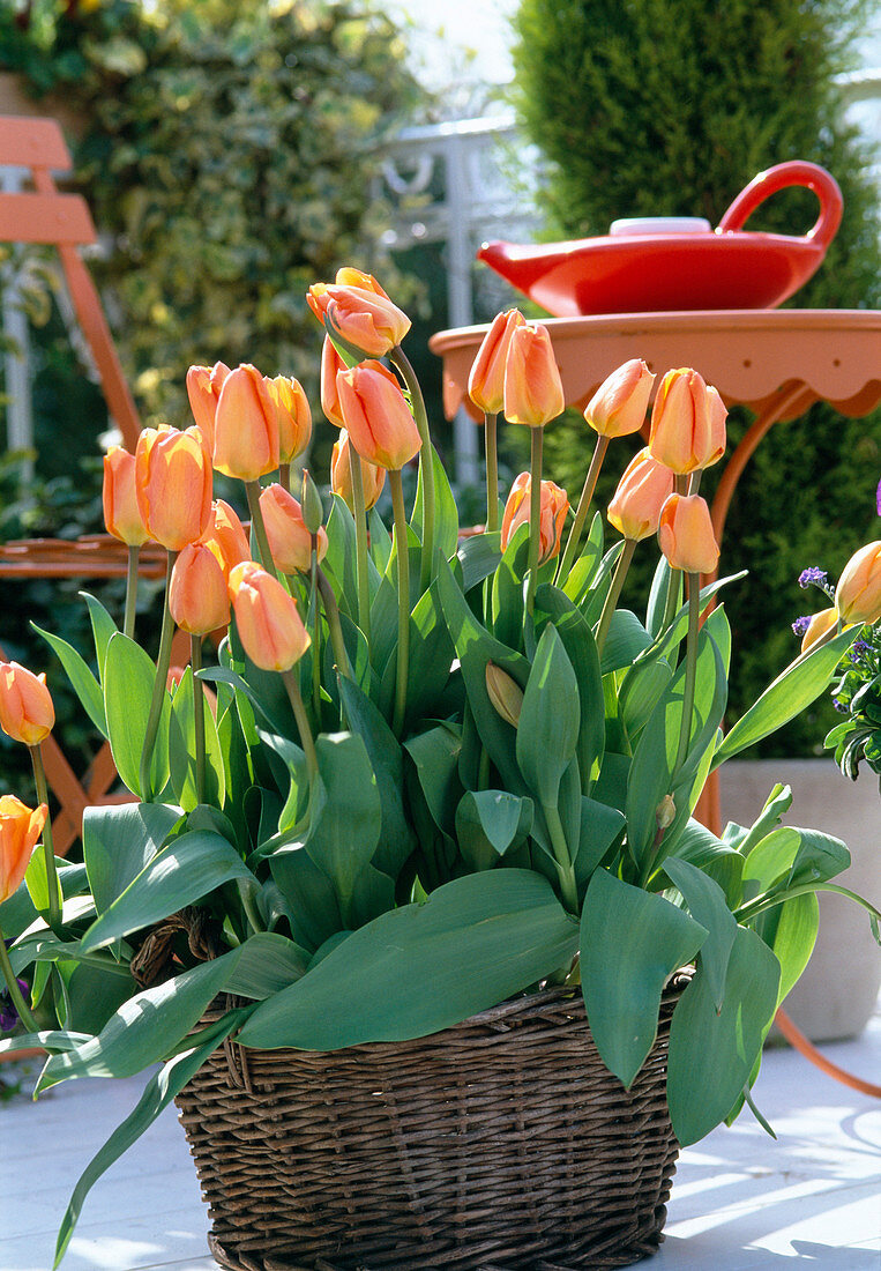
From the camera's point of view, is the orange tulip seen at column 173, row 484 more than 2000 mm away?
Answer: Nope
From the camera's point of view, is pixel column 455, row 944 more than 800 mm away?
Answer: Yep
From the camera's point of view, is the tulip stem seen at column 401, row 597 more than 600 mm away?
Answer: Yep
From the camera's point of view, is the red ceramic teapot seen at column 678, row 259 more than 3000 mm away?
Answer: Nope
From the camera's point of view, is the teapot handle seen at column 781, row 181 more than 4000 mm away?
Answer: Nope
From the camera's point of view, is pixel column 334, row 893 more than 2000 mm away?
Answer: Nope
